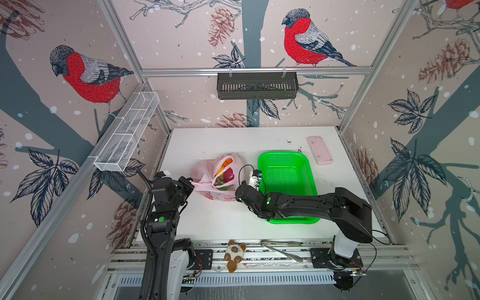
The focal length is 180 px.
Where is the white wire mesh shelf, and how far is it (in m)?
(122, 137), 0.779 m
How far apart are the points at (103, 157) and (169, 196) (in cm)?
32.4
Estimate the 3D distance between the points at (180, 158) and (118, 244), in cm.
49.5
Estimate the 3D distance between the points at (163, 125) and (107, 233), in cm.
69.5
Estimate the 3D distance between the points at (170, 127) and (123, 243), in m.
0.729
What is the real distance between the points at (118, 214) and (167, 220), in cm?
44.9
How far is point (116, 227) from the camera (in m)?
0.790
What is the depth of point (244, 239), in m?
0.815
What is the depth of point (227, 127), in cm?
129.3
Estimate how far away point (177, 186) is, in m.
0.682
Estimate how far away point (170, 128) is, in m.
1.281
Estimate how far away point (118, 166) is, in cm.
64.3
